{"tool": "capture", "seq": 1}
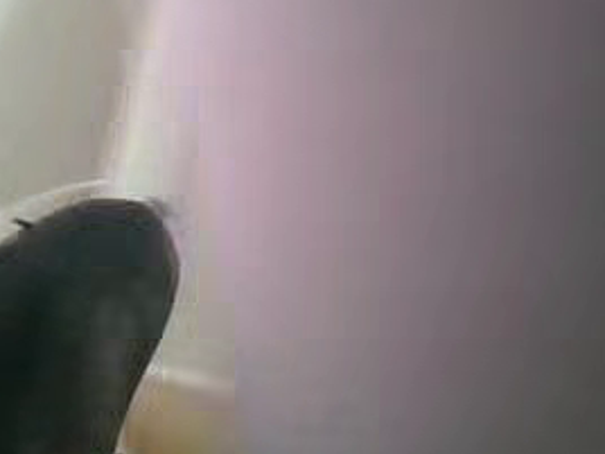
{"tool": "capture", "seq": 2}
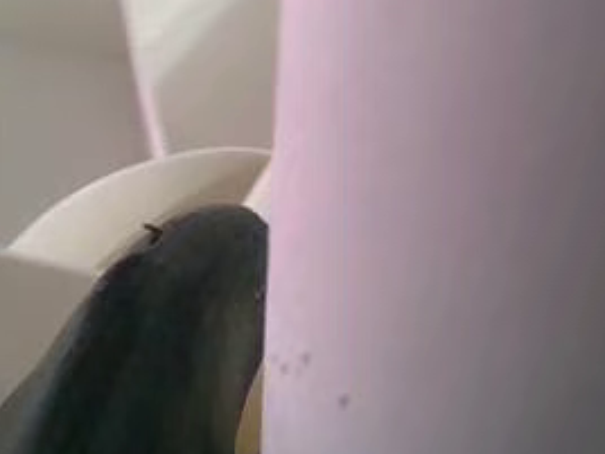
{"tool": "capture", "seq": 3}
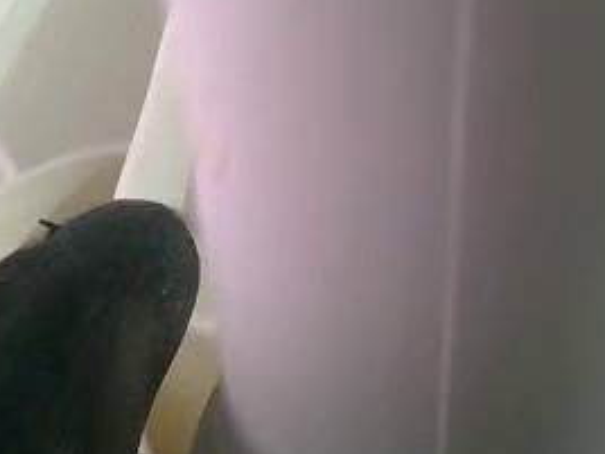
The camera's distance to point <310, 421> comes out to 6.9 cm.
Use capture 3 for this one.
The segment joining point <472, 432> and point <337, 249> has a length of 1.5 cm.
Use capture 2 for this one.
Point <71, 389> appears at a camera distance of 6.6 cm.
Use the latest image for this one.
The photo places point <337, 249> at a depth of 6.1 cm.
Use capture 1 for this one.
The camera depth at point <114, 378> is 8.4 cm.
